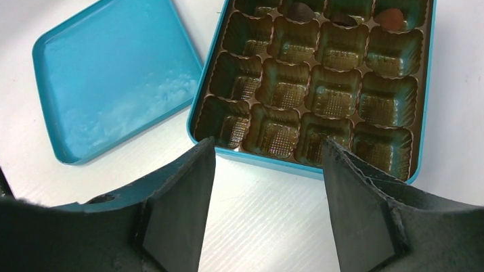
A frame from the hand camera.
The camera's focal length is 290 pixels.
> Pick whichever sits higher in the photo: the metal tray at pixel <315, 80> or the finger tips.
the metal tray at pixel <315, 80>
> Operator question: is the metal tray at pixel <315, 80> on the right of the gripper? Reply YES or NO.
YES
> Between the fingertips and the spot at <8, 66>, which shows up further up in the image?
the spot at <8, 66>
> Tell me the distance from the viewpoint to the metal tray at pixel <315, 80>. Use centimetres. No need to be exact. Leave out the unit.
27
